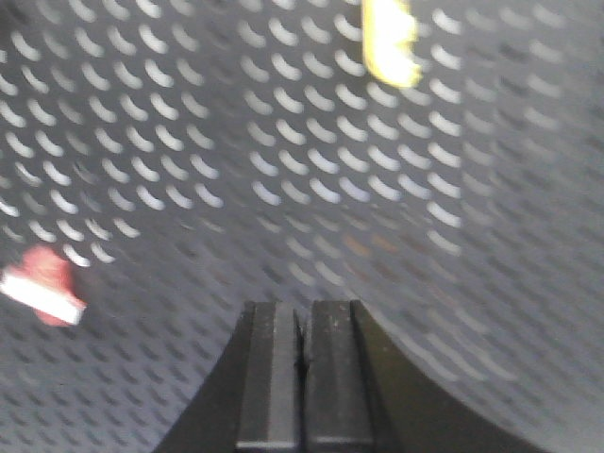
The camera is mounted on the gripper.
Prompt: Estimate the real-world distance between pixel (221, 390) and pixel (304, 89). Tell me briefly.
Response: Close to 17.9 centimetres.

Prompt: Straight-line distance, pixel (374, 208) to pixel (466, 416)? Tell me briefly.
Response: 18.3 centimetres or so.

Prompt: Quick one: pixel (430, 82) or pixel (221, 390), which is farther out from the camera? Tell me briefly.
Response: Pixel (430, 82) lies farther out.

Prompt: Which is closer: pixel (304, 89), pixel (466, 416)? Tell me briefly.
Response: Pixel (466, 416) is the nearer one.

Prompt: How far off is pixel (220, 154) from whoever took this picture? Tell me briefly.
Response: It's about 24.4 centimetres away.

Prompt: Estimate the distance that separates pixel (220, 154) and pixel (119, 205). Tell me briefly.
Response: Best guess: 6.4 centimetres.

